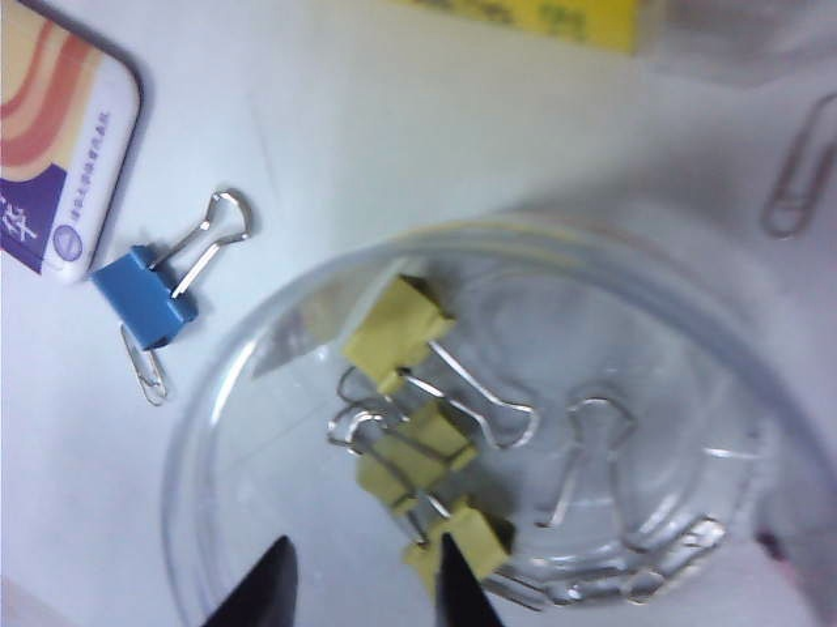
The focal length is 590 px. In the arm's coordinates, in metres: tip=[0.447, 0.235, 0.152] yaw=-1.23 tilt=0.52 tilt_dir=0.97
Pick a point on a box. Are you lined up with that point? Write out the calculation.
Box: at (262, 392)
Where the gripper would land: (456, 442)
Offset right in the picture ≈ -0.059 m
Offset up in the picture ≈ 0.004 m
Picture right, in the arm's axes = (cos(yaw), sin(yaw)) = (cos(-1.23), sin(-1.23)) = (0.334, -0.942)
Picture up, in the arm's axes = (-sin(yaw), cos(yaw)) = (0.942, 0.334)
Move = offset right × picture right + offset up × picture up = -0.059 × (0.334, -0.942) + 0.004 × (0.942, 0.334) = (-0.016, 0.057) m
New position = tip + move = (0.447, 0.235) + (-0.016, 0.057) = (0.431, 0.292) m
Distance to move = √((-0.016)² + 0.057²) = 0.059 m
Lined up (within 0.02 m)? 0.059 ≥ 0.02, so no
